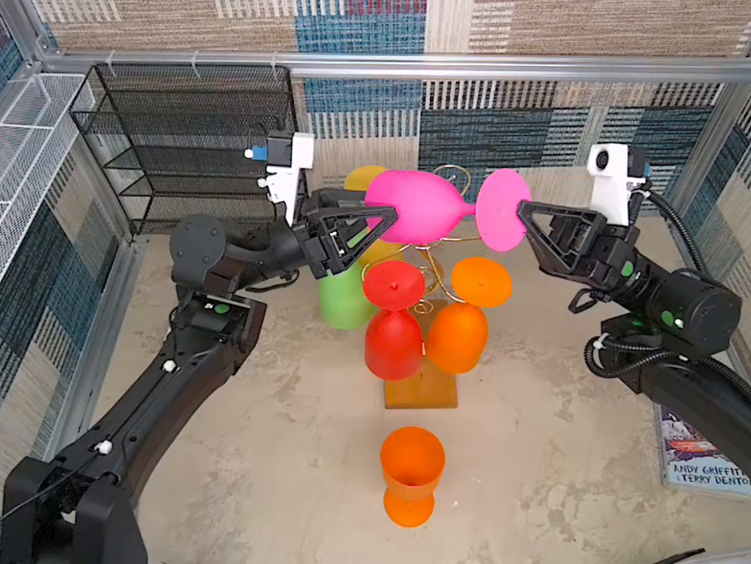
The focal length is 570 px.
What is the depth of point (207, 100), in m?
1.04
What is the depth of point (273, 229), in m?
0.60
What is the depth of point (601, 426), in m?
0.94
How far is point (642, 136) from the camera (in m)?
1.13
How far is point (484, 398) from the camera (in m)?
0.97
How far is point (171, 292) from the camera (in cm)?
112.1
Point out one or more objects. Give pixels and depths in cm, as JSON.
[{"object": "dark orange plastic wine glass", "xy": [413, 461], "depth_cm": 79.6}]
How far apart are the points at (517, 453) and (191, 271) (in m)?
0.63
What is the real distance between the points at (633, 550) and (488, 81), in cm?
79.1
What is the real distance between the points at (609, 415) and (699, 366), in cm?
42.3
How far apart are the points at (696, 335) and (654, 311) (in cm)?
4.6
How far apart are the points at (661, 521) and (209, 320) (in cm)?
71.9
